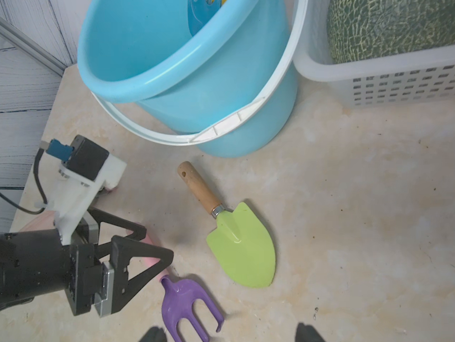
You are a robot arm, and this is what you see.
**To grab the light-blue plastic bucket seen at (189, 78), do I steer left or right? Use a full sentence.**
With the gripper as reference, the light-blue plastic bucket seen at (189, 78) sits to the left.

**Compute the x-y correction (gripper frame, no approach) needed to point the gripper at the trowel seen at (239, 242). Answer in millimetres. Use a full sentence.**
The alignment correction needed for the trowel seen at (239, 242) in the gripper's own frame is 8 millimetres to the right and 94 millimetres down.

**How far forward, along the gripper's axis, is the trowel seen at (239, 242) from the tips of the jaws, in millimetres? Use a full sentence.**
The forward distance from the fingertips along the gripper's axis to the trowel seen at (239, 242) is 175 millimetres.

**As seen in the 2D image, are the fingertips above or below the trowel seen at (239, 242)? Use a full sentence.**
The fingertips appear below the trowel seen at (239, 242) in the 2D image.

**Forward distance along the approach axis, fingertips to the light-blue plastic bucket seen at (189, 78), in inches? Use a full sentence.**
Moving straight along its axis, the tool tip reaches the level of the light-blue plastic bucket seen at (189, 78) after 5.3 inches.

